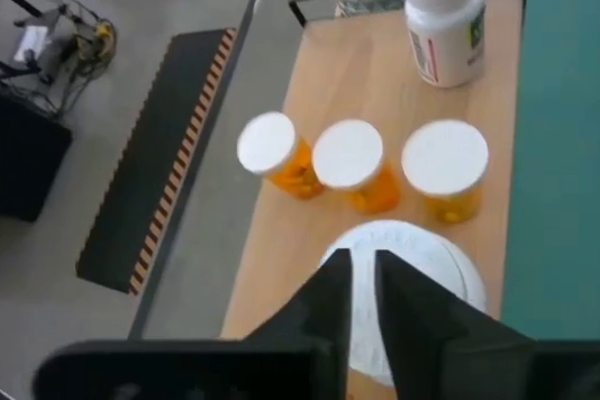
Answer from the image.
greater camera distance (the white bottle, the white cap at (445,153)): white bottle
